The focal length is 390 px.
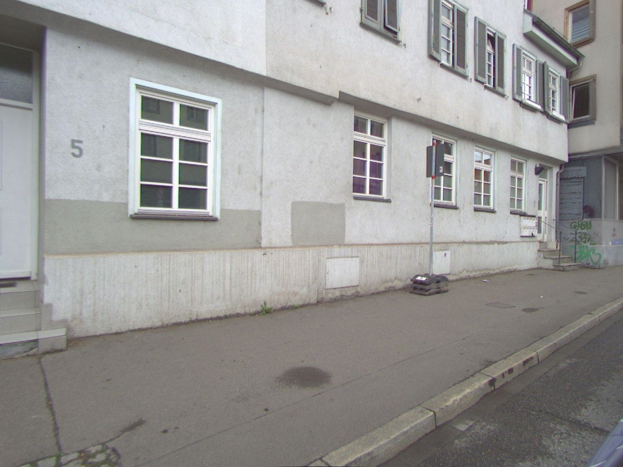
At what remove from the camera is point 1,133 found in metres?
4.82

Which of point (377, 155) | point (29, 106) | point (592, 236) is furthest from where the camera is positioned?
point (592, 236)

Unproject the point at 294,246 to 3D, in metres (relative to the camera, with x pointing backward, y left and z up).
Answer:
(-6.37, 0.27, -0.20)

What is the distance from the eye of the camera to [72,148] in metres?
4.53

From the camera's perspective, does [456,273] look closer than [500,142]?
Yes

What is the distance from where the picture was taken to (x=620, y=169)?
44.5 feet

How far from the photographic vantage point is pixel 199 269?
5.30 metres

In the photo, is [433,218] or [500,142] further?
[500,142]

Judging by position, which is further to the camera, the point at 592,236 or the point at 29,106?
the point at 592,236

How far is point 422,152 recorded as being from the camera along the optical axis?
8516 mm

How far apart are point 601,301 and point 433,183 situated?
3868 millimetres

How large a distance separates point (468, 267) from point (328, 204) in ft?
15.7

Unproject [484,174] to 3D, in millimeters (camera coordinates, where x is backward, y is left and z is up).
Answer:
(-10495, -4773, 1568)

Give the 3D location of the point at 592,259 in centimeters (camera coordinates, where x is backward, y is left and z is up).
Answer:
(-1324, -981, -88)

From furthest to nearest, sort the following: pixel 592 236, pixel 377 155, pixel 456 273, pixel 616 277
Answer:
1. pixel 592 236
2. pixel 616 277
3. pixel 456 273
4. pixel 377 155

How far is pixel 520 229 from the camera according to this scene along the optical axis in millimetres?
11580

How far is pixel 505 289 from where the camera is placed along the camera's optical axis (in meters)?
8.15

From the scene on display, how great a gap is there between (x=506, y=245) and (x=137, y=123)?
9.76 meters

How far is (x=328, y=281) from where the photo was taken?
6.78 meters

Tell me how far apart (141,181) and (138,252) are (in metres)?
0.91

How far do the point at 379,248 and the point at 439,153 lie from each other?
2238 mm

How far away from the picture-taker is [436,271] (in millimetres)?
8764

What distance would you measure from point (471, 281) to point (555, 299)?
6.81ft
